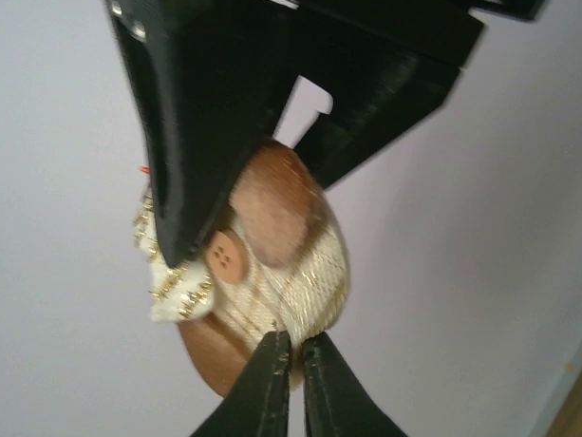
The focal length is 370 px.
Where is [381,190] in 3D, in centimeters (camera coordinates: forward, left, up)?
(44.5, -10.8, 3.3)

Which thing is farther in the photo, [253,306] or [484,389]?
[484,389]

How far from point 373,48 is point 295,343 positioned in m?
0.067

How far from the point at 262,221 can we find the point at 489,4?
73 millimetres

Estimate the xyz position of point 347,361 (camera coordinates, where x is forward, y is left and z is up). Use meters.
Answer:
(0.476, -0.073, -0.184)

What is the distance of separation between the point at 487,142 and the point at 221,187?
1.442ft

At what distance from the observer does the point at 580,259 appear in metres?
0.453

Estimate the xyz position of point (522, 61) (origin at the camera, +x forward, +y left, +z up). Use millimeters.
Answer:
(422, -266, 180)

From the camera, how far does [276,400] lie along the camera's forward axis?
6.5cm

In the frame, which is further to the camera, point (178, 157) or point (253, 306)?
point (253, 306)

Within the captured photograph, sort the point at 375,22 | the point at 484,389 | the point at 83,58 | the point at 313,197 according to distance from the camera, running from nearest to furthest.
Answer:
1. the point at 375,22
2. the point at 313,197
3. the point at 83,58
4. the point at 484,389

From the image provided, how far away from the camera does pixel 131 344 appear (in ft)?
1.547

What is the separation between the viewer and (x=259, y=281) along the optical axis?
0.309 feet

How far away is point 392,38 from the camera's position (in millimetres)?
66

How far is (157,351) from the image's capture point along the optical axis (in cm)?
47.3

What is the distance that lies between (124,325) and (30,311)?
11.7 cm

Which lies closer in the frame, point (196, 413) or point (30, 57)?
point (30, 57)

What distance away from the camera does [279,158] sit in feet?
0.290

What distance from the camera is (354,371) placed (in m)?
0.478

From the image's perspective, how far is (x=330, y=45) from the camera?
0.083 meters

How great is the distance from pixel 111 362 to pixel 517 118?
58.2 cm

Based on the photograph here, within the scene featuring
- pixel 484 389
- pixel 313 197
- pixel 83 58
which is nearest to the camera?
pixel 313 197
